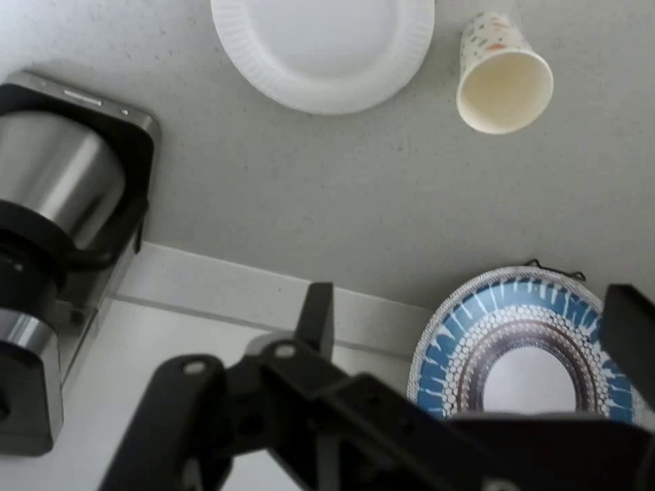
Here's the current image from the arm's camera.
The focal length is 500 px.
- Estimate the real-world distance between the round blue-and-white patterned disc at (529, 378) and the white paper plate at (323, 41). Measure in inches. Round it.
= 23
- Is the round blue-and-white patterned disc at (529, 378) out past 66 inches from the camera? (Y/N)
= N
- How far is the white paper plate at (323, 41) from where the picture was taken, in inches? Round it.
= 21
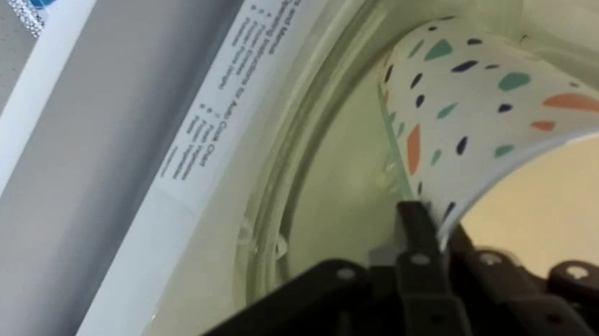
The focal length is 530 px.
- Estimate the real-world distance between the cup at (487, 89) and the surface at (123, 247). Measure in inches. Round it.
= 6
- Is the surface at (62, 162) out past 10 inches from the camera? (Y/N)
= N
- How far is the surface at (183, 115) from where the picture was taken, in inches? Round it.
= 9
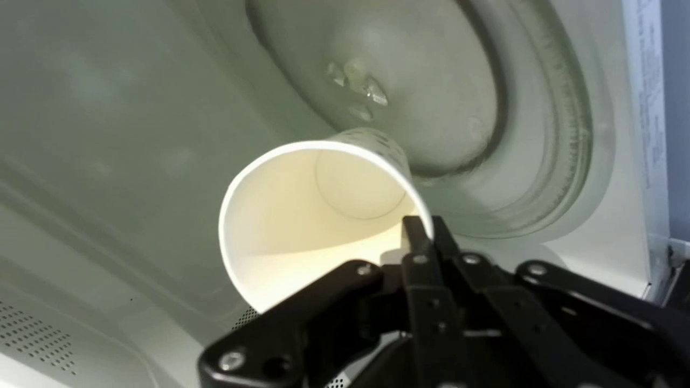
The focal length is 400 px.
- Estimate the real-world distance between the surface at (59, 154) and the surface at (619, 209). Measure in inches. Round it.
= 15
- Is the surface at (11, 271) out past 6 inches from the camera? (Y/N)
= Y
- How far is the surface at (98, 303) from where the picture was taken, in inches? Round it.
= 10
